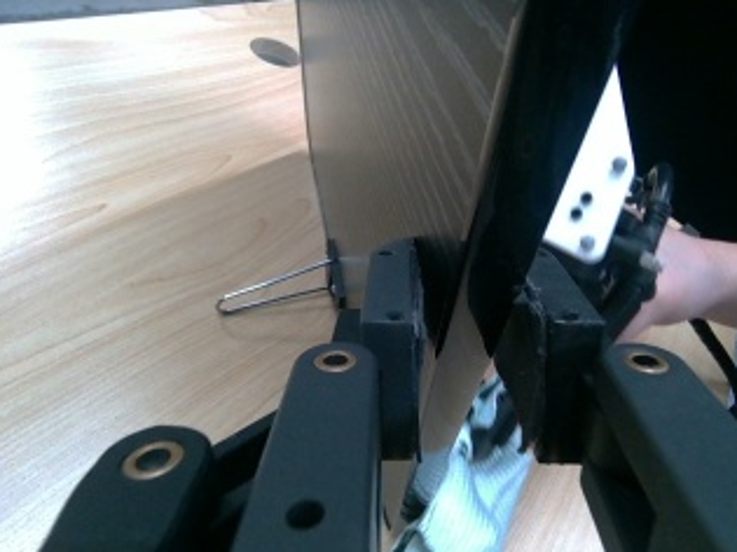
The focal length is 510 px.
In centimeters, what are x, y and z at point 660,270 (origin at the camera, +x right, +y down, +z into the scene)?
(11.7, -0.2, 19.3)

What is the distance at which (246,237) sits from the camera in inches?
13.14

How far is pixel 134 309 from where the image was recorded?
0.903 feet

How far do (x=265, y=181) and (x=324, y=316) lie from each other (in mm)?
122

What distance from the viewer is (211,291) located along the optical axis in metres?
0.30

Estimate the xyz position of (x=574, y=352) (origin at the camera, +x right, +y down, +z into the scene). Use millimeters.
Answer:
(32, 12, 76)

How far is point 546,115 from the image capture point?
6.5cm

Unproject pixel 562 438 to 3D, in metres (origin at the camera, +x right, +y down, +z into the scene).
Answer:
(0.032, 0.027, 0.080)

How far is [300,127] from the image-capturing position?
43.2cm

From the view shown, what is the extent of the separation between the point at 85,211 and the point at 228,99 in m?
0.17

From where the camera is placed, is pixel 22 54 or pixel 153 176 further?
pixel 22 54

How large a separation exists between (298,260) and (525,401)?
263 millimetres

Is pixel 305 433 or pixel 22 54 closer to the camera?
pixel 305 433

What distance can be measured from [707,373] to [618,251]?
0.29m

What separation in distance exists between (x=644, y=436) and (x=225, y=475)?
0.176 ft

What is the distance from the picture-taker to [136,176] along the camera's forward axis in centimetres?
33.6

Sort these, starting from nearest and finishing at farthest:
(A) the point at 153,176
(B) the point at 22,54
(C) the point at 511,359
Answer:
1. (C) the point at 511,359
2. (A) the point at 153,176
3. (B) the point at 22,54

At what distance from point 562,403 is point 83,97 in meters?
0.40

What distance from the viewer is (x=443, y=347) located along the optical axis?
0.10 m

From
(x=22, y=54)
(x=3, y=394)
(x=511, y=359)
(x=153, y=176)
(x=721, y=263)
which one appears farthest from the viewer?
(x=22, y=54)

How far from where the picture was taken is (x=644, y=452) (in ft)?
0.19

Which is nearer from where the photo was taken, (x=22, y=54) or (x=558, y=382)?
(x=558, y=382)

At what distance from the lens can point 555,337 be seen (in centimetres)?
7.5
